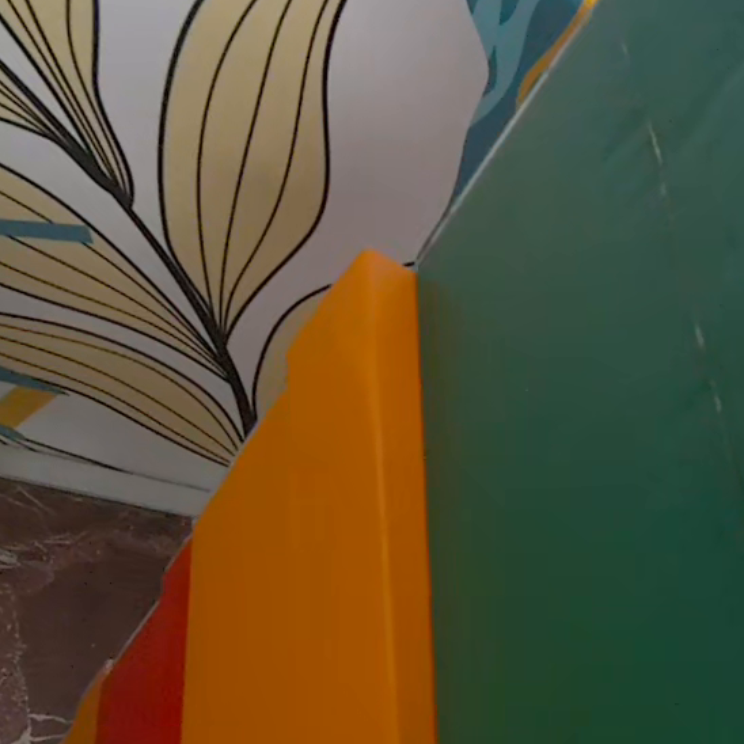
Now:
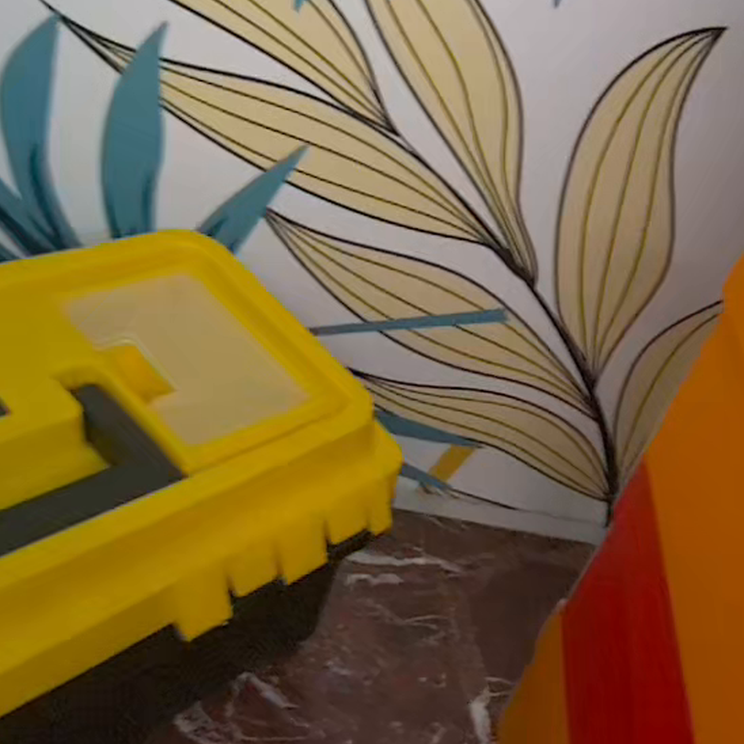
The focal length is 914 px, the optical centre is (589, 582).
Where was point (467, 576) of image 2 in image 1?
[24, 568]
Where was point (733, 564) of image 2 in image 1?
out of view
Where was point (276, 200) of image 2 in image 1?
out of view
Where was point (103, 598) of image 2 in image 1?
out of view
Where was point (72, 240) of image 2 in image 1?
out of view
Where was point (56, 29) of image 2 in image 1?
out of view
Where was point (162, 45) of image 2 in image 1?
out of view
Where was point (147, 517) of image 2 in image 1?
out of view
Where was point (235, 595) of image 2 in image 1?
out of view
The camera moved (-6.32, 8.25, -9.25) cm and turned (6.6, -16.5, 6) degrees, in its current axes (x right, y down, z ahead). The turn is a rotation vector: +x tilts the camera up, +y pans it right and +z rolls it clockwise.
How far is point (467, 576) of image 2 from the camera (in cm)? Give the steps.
Match in image 1: (24, 568)
Lens distortion: small
Without the rotation = (24, 568) rotated by (-6.6, 16.5, -6) degrees = (344, 709)
Parallax in y = 709 - 576 = 133 px
Pixels from centre = 709 - 582 = 127 px
Depth = (focal length * move down - pixels from centre * move ahead) / parallax = (914 * 8.25 - 127 * (-9.25)) / 133 = (7540.5 - (-1174.75)) / 133 = 8715.25 / 133 = 65.5 cm
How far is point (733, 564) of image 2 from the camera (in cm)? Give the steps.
Match in image 1: out of view, so can't triangulate
Depth ≈ 31.8 cm
